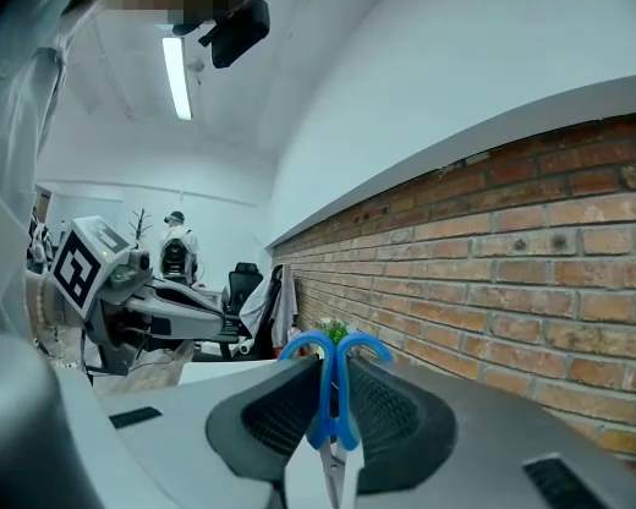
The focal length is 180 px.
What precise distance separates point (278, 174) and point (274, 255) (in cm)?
129.2

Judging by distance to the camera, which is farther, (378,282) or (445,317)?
(378,282)

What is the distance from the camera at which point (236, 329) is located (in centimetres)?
142.5

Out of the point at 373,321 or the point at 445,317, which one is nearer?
the point at 445,317

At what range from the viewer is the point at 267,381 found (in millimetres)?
68

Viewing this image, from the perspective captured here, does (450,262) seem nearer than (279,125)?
Yes

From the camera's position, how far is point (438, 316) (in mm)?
425

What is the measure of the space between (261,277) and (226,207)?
1.302m

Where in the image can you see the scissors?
(332, 409)

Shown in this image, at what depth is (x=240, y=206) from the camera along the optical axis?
9.840 feet

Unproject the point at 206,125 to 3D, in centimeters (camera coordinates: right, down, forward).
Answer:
(-188.7, -215.0, 250.3)

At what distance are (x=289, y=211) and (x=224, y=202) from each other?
1883mm

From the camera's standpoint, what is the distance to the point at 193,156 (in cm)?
269.0

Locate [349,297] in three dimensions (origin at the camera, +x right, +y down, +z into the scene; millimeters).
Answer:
(147, 206, 844)

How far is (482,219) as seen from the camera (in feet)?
1.154

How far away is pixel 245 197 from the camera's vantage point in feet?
9.951

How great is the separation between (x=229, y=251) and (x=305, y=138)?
212.4 cm

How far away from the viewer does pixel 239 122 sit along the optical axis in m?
2.494
